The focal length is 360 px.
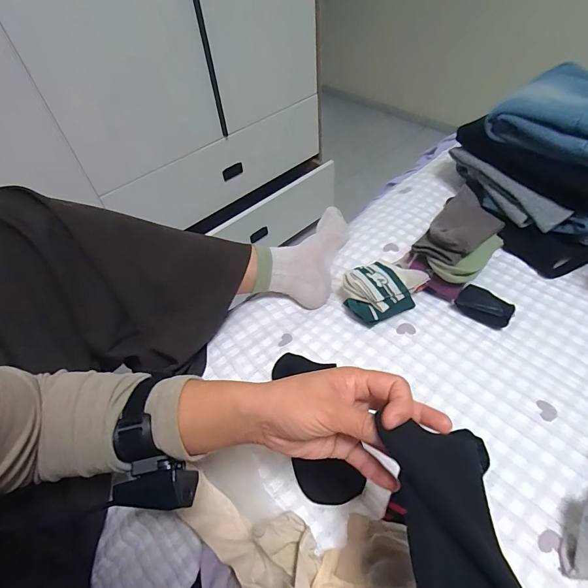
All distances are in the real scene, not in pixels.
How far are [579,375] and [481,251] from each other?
205 mm

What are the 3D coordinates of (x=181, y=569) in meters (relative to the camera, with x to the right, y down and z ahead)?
(-0.116, 0.286, 0.379)

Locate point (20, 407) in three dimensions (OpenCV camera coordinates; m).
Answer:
(-0.219, 0.091, 0.292)

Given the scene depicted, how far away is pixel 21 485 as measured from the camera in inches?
12.50

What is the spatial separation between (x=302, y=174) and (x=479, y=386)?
1.019 metres

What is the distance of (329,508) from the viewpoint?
1.298 feet

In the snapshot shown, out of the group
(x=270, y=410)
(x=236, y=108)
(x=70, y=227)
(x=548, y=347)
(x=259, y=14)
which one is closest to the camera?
(x=270, y=410)

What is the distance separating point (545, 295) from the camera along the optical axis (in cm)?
56.0

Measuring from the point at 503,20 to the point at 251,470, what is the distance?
2061 millimetres

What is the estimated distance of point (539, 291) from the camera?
0.568 meters

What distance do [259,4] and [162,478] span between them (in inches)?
37.49

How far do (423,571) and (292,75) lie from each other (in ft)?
3.898

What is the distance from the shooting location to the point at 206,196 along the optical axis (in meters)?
1.135

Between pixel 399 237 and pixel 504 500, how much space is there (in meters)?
0.426

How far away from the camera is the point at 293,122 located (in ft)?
3.940

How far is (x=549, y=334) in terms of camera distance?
515 millimetres

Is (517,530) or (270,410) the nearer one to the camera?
(270,410)

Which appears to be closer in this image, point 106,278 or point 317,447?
point 317,447

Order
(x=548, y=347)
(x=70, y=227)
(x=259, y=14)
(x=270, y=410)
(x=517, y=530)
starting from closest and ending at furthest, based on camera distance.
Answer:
1. (x=270, y=410)
2. (x=517, y=530)
3. (x=70, y=227)
4. (x=548, y=347)
5. (x=259, y=14)

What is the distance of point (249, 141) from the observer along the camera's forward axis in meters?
1.115

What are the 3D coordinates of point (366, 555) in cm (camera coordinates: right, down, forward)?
(6.9, 25.1, 35.0)

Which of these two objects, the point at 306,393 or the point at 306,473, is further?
the point at 306,473

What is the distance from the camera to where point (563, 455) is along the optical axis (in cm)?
41.1
